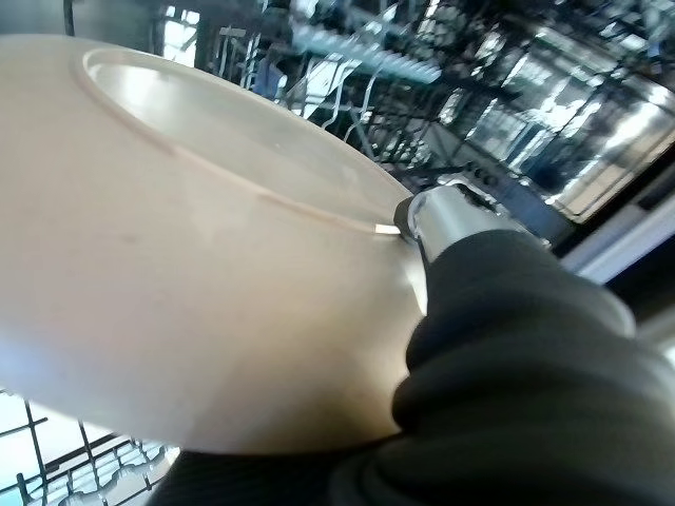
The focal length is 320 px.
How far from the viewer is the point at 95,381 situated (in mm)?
58

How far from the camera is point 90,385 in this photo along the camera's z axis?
5.8 centimetres

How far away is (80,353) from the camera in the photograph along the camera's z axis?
58 millimetres

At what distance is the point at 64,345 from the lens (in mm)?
58

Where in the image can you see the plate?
(179, 264)
